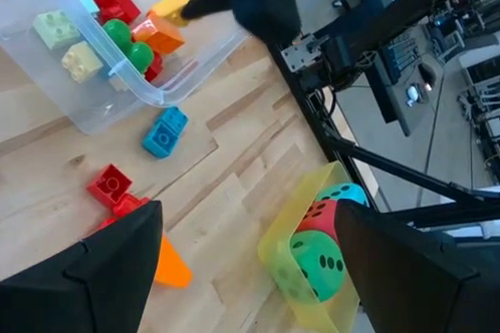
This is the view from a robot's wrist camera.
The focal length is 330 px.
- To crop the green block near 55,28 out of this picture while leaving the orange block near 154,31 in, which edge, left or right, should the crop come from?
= left
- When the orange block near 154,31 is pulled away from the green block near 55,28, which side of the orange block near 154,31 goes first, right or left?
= right
